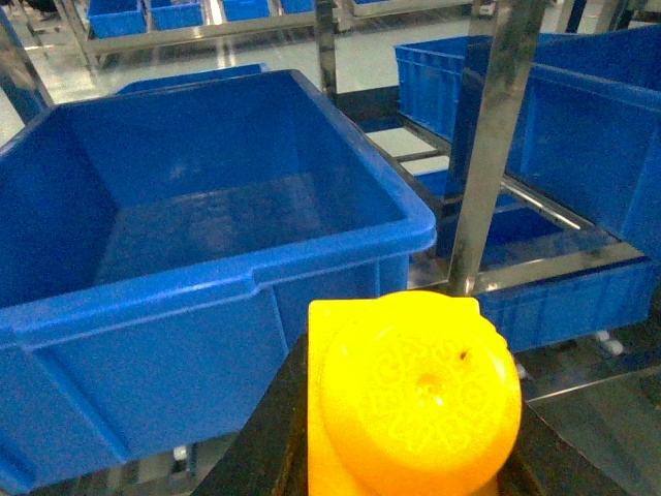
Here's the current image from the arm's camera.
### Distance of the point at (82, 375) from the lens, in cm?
24.0 cm

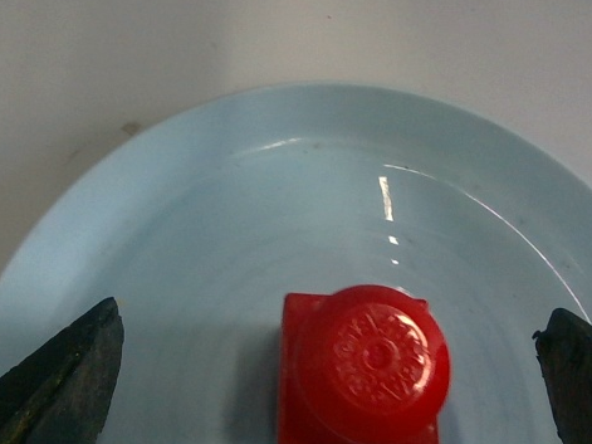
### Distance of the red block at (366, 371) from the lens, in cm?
8.3 cm

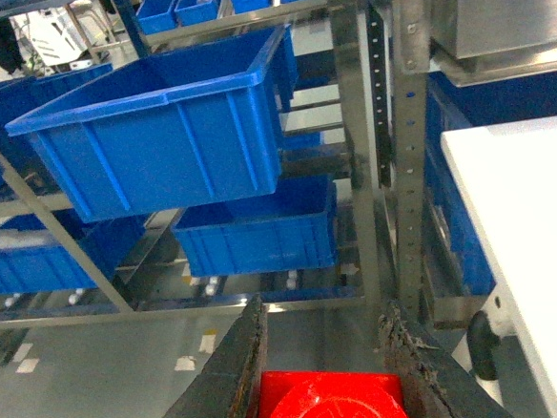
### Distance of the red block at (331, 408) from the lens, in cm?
7.0 cm

